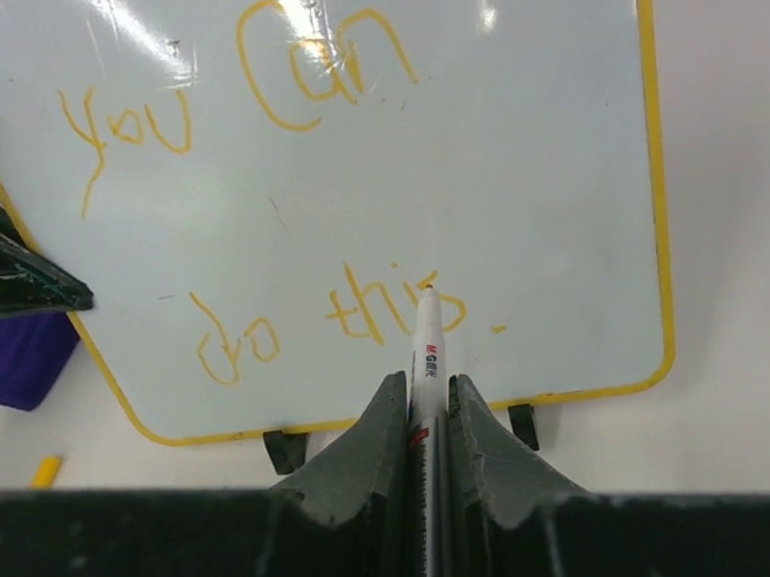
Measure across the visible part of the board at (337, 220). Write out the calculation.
True size: about 36.8 cm
Opposite edges: (14, 220), (664, 220)
Size in pixels = 664 - 14 = 650 px
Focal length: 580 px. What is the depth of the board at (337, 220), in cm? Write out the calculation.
Distance from the camera = focal length * true size / size in pixels = 580 * 36.8 / 650 = 32.8 cm
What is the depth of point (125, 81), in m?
0.306
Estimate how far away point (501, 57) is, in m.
0.262
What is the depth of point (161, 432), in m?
0.402
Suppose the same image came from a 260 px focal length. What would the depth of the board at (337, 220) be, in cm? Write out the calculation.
Distance from the camera = focal length * true size / size in pixels = 260 * 36.8 / 650 = 14.7 cm
